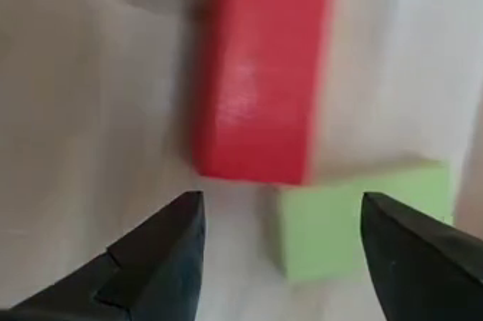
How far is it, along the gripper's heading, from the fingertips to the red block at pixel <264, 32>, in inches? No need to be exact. 1 inch
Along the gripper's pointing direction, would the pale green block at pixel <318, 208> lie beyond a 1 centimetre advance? yes
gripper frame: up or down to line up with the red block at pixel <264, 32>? up
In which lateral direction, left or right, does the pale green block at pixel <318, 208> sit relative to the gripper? right
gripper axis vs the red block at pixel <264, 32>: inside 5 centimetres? yes
